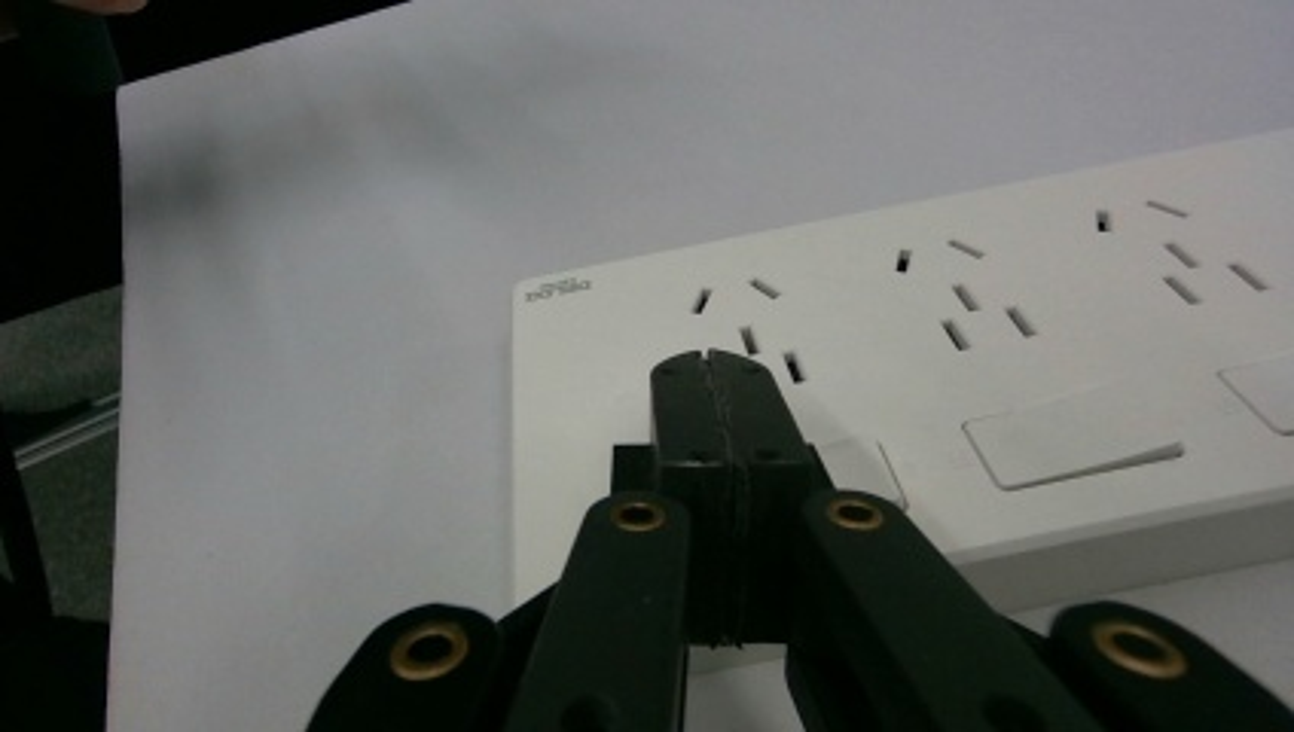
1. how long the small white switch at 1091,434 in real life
around 3.1 centimeters
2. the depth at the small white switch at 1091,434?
Around 10.5 centimeters.
